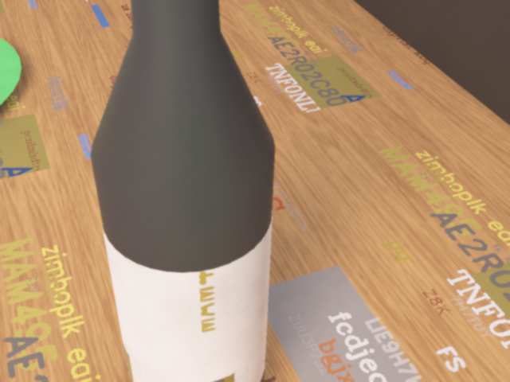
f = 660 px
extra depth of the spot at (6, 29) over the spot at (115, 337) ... 331 millimetres
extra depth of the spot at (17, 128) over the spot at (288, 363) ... 191 millimetres
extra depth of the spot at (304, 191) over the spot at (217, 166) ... 299 millimetres
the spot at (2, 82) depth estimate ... 639 millimetres
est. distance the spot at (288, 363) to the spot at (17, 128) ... 348 millimetres
